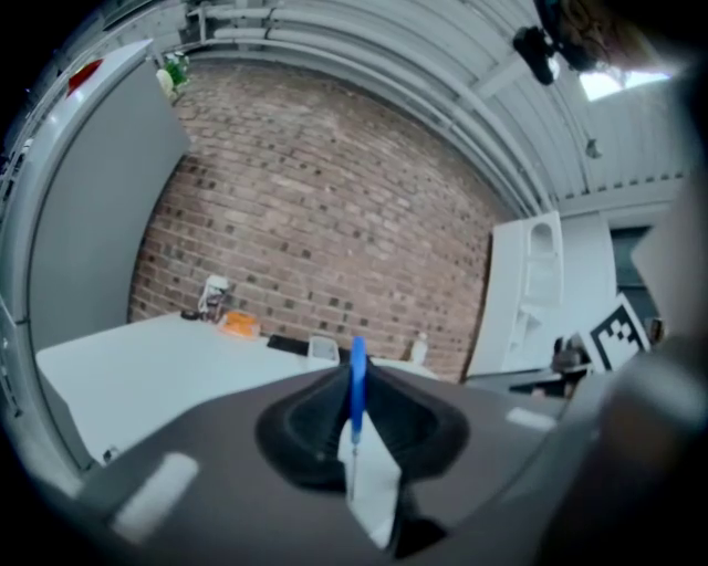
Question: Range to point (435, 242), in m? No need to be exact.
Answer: about 0.96 m

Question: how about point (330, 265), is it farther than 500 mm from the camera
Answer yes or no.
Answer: yes

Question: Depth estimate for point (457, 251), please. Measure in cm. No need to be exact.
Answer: about 103 cm

